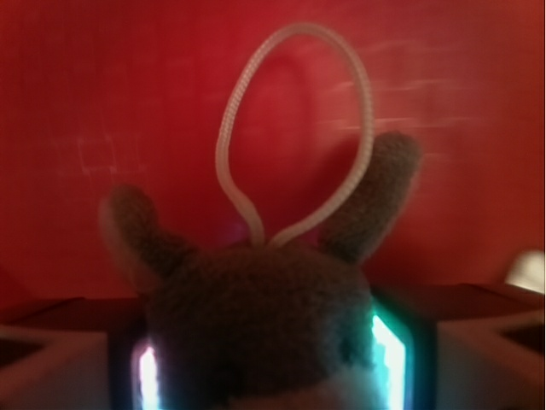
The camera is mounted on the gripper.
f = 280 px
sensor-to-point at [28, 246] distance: 3.9 inches.
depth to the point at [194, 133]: 3.4 inches.
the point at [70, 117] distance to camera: 3.5 inches.
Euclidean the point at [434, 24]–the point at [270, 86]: 2.0 inches.
